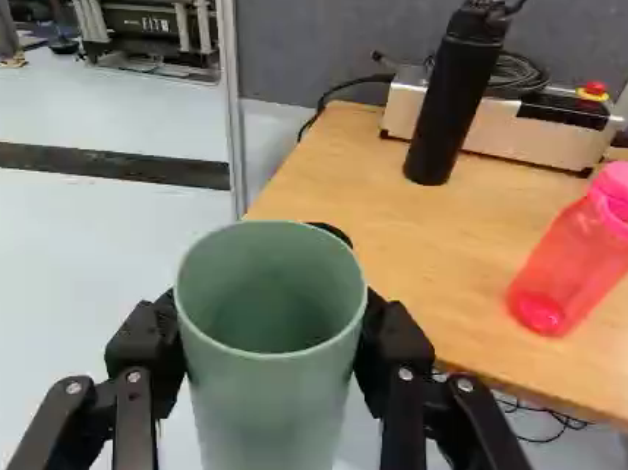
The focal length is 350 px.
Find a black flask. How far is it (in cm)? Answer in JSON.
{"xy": [472, 43], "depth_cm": 42.7}
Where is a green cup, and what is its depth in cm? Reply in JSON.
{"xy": [270, 295], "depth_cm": 18.4}
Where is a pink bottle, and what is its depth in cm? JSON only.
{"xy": [602, 233], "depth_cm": 26.8}
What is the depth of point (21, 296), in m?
1.23
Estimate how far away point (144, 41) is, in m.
2.97
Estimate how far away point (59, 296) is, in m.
1.23
